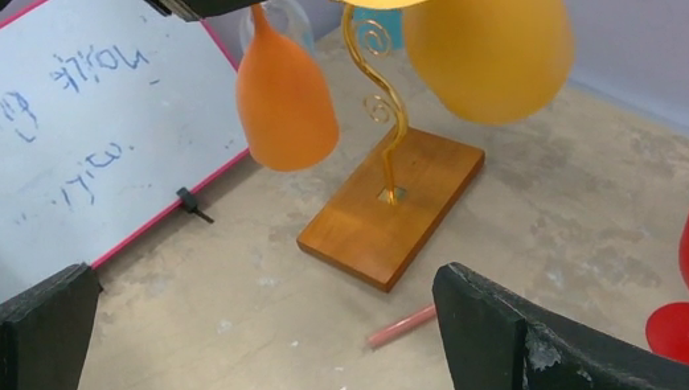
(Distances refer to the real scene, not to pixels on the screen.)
what is distance between the point at (97, 99) and the point at (83, 87) about 2 centimetres
Distance of the point at (97, 99) from the lens? about 67 centimetres
How far is the point at (83, 87) from me, looking through this camera? about 67 centimetres
How distant is the point at (232, 234) from the point at (167, 124)? about 16 centimetres
Estimate the distance between the camera and the point at (232, 234). about 69 centimetres
depth of the point at (647, 184) about 65 centimetres
